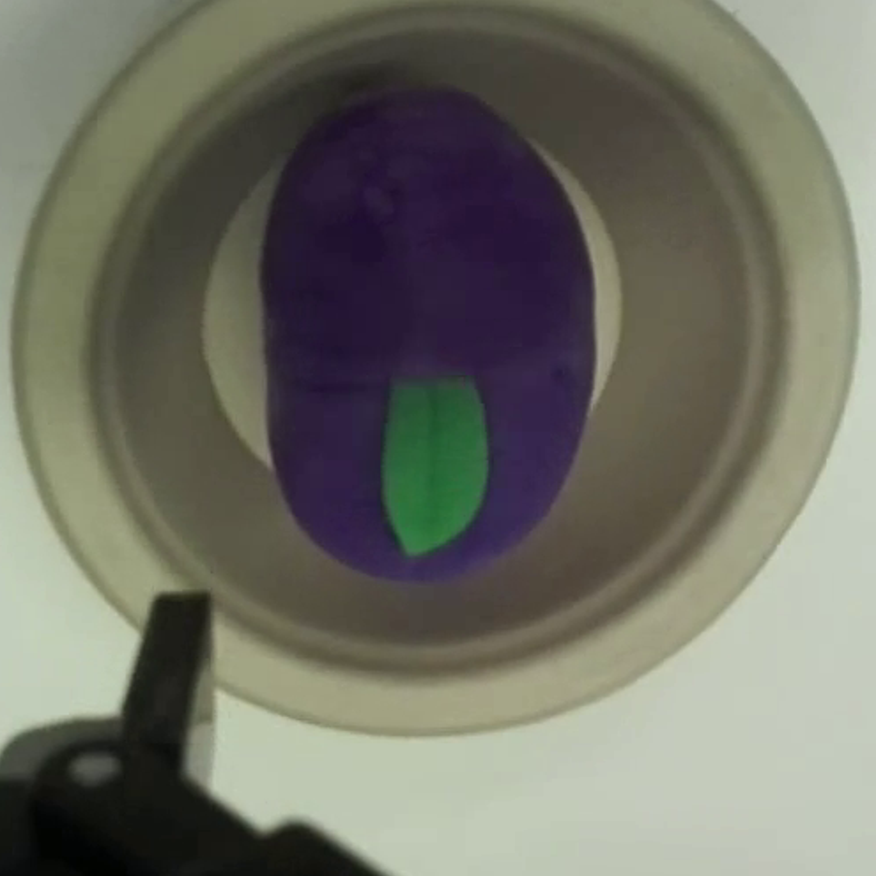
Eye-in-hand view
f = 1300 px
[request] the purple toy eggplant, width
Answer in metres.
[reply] About 0.054 m.
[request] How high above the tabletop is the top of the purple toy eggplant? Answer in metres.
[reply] About 0.075 m.
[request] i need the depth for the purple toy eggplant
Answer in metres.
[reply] About 0.202 m.
